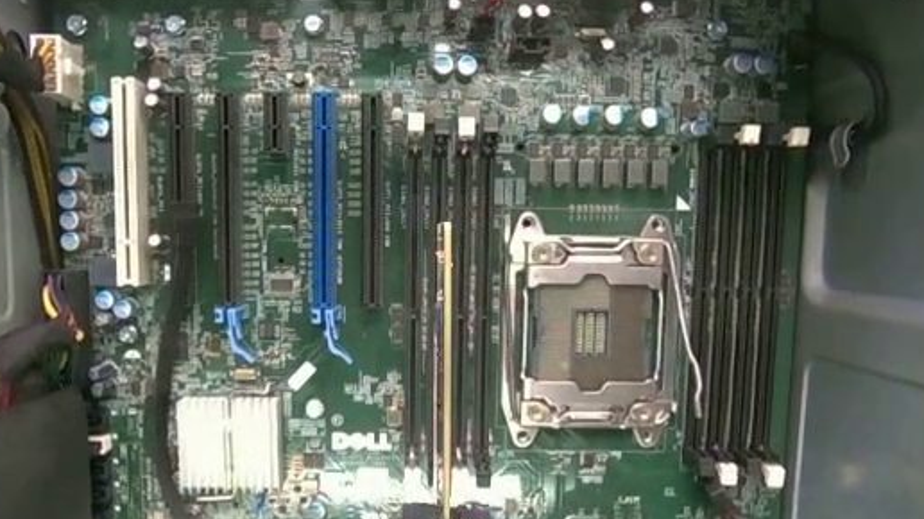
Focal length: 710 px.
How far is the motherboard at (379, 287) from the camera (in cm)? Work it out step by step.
Real size ≈ 30.3 cm
Edges: (96, 296), (794, 276)
Apparent size = sqrt((794 - 96)^2 + (296 - 276)^2) = 698 px
Distance = focal length * real size / apparent size = 710 * 30.3 / 698 = 30.8 cm
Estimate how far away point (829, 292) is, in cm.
29.2
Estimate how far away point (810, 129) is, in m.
0.30
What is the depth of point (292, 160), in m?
0.30
